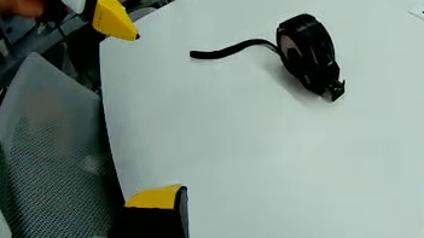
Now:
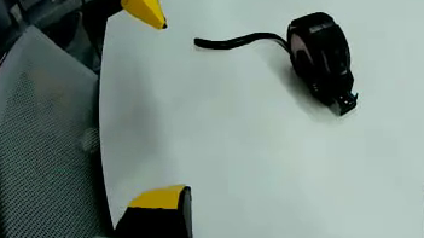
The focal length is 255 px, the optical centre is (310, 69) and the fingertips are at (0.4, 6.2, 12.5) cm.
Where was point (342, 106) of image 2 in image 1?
[332, 93]
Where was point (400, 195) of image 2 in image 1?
[394, 178]
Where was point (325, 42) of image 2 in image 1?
[311, 38]
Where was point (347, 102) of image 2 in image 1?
[336, 88]
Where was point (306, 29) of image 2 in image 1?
[293, 29]
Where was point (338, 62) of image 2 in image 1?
[325, 53]
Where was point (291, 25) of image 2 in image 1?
[279, 28]
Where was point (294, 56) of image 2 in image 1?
[284, 55]
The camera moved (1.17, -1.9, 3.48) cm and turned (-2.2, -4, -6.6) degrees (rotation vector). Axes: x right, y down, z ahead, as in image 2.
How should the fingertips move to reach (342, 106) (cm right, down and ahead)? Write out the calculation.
In image 1: (332, 93)
Lens distortion: small
With the camera's turn undone = (332, 93) rotated by (2.2, 4, 6.6) degrees = (348, 87)
Shift in y = 87 - 106 = -19 px
Pixels from centre = 87 - 69 = 18 px
Depth = (focal length × move down - pixels from centre × move ahead) / shift = (255 × (-1.9) - 18 × 3.48) / (-19) = (-484.5 - 62.64) / (-19) = -547.14 / (-19) = 28.8 cm
Right of the camera = (x - centre x) × depth / focal length = (342 - 310) × 28.8 / 255 = 3.6 cm
Down from the camera = (y - centre y) × depth / focal length = (106 - 69) × 28.8 / 255 = 4.2 cm
Offset = (right, down, depth) - fingertips = (3.6, 4.2, 28.8) - (0.4, 6.2, 12.5) = (3.2, -2.0, 16.3) cm
If I closed now, would that point be between the fingertips? no
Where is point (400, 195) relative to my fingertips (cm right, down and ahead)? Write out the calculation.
In image 1: (394, 178)
Lens distortion: too large to triangulate
Depth ≈ 21.7 cm
Right of the camera ≈ 8.8 cm
Down from the camera ≈ 12.3 cm
Offset = (right, down, depth) - fingertips = (8.8, 12.3, 21.7) - (0.4, 6.2, 12.5) = (8.4, 6.1, 9.2) cm
If I closed now, would that point be between the fingertips? no
